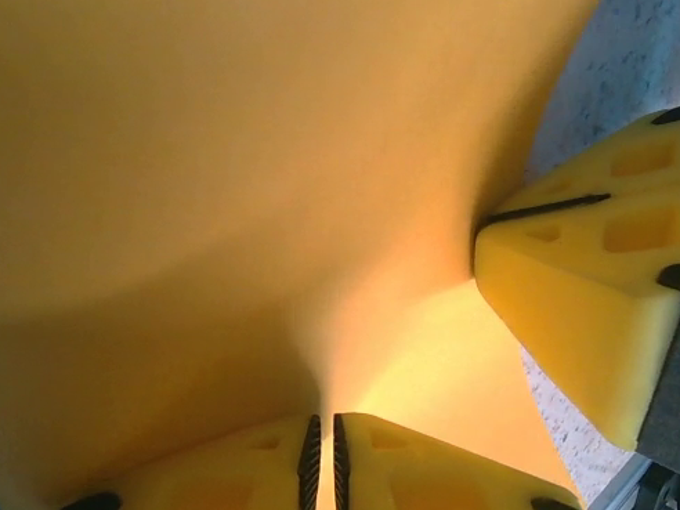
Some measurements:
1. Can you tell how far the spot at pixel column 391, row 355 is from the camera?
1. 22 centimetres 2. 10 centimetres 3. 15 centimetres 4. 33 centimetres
2
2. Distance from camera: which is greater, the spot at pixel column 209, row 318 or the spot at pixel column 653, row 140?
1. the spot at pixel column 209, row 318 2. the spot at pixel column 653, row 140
2
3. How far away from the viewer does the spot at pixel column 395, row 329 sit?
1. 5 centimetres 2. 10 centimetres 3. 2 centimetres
2
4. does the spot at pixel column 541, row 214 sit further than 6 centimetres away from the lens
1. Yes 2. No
1
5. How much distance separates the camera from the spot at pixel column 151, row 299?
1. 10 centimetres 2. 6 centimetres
2
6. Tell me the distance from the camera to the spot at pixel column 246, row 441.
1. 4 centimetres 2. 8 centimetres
2
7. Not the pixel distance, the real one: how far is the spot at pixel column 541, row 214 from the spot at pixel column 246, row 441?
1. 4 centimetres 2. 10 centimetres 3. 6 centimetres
3
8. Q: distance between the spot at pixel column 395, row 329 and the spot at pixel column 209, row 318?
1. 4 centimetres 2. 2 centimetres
1
